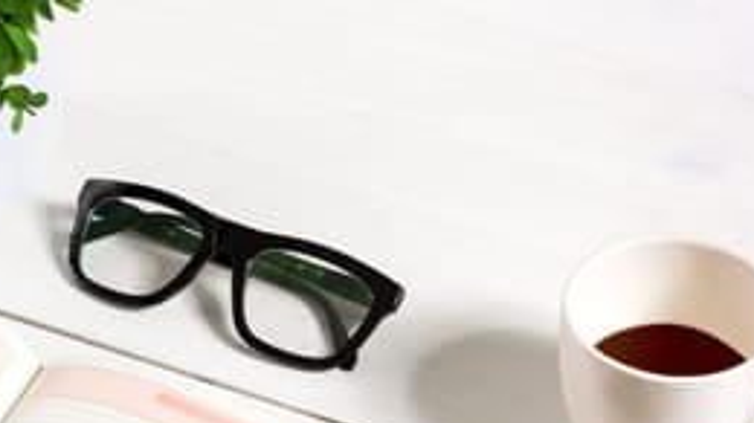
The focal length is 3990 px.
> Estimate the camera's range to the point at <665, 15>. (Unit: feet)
5.4 ft
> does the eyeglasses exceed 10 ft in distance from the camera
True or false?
False
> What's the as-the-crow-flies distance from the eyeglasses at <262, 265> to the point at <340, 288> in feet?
0.1 ft
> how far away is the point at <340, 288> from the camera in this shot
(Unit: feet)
4.9 ft
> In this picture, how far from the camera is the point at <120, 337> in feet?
4.9 ft
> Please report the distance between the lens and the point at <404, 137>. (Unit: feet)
5.2 ft
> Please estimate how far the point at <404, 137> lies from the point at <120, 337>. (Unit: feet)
0.5 ft
